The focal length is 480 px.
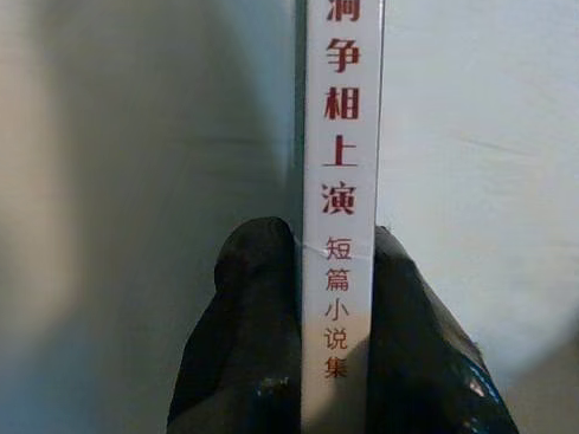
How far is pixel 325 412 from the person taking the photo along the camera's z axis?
66 millimetres

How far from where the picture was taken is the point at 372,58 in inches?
2.58

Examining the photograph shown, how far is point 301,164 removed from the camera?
0.068m

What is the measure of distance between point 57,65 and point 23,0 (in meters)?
0.020

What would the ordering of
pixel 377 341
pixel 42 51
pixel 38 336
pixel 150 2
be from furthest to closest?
pixel 150 2, pixel 42 51, pixel 38 336, pixel 377 341

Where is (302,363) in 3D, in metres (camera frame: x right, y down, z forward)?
(0.002, 0.020, 0.065)

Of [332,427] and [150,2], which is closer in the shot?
[332,427]

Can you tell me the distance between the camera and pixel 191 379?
0.194 feet

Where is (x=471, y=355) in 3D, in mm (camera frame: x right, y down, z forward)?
(23, 17, 61)

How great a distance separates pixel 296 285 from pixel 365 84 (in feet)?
0.099

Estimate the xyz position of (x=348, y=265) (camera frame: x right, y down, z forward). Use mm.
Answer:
(8, 6, 64)

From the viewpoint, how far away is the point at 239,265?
0.243ft

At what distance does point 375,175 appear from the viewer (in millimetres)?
66

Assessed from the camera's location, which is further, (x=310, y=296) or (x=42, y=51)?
(x=42, y=51)

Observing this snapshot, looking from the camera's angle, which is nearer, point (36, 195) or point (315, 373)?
point (315, 373)

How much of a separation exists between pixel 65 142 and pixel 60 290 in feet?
0.132

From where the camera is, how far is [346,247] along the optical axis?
64 millimetres

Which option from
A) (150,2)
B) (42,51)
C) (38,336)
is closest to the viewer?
(38,336)

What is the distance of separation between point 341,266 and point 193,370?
23 mm

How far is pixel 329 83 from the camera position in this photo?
65 millimetres

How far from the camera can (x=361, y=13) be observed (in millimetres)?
65
